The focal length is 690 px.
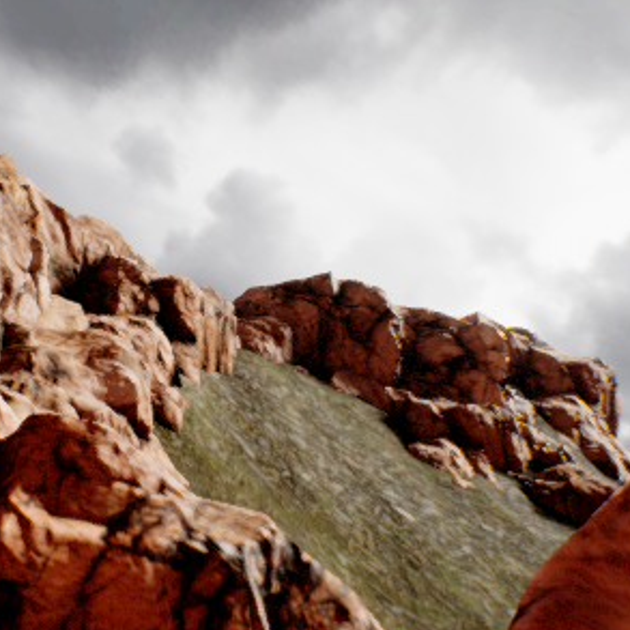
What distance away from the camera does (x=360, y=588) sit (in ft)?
113

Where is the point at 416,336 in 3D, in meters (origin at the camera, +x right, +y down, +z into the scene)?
(10.60, 2.46, 81.76)

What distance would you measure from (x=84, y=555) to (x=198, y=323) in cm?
3322

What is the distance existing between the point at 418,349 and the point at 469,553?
118ft

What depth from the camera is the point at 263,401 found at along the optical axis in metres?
49.1

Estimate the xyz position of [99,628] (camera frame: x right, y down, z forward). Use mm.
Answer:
(-4247, 6183, 13012)

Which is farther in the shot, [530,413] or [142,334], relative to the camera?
[530,413]

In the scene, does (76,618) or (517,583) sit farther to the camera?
(517,583)

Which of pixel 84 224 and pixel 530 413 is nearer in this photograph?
pixel 84 224

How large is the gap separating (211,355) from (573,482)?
32429mm

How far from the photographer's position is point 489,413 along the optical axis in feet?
218

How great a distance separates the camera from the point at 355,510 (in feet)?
138

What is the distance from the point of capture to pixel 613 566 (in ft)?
56.0

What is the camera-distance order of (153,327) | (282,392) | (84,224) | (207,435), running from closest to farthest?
1. (207,435)
2. (153,327)
3. (84,224)
4. (282,392)

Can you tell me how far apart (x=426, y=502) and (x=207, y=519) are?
35917 mm

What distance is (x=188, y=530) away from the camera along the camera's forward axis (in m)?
15.4

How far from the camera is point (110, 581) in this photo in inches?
532

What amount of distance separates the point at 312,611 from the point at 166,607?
3.75 meters

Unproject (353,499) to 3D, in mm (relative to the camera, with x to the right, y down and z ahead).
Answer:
(1970, 11249, 43254)

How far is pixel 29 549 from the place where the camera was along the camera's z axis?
13161 mm

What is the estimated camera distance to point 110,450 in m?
15.9

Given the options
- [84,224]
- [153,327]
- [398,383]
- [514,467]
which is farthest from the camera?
[398,383]

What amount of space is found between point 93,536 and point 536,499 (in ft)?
173
